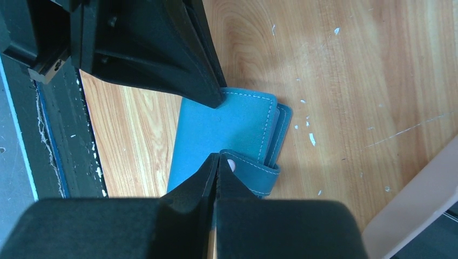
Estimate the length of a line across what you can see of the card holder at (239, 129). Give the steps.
Physical size: about 7.7 cm
Opposite edges: (176, 135), (278, 152)
Apparent size = sqrt((278 - 176)^2 + (152 - 135)^2) = 103 px
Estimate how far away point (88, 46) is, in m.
0.103
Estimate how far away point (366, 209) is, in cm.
15.1
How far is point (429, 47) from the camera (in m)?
0.128
